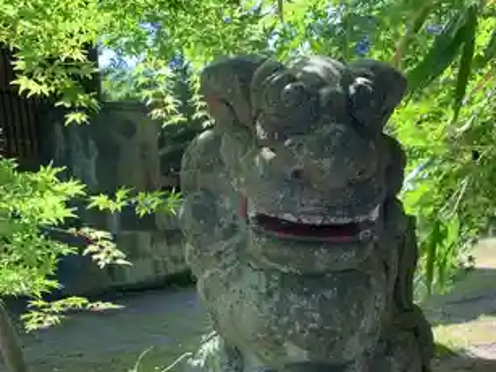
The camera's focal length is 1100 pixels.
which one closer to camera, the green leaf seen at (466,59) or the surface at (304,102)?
the surface at (304,102)

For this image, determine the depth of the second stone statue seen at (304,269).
1.41 m

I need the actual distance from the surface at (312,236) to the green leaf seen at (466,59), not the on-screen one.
0.43 m

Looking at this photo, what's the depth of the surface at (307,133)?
1.35 m

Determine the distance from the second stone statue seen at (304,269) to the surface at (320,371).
0.18 m

